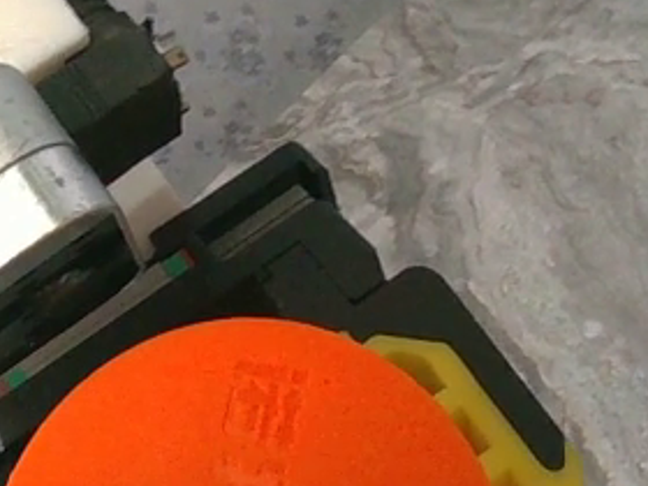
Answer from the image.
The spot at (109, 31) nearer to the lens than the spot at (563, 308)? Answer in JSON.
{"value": true}
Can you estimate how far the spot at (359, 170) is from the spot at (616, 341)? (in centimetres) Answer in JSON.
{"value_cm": 24.9}
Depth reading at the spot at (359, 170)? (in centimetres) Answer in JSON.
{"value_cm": 68.0}
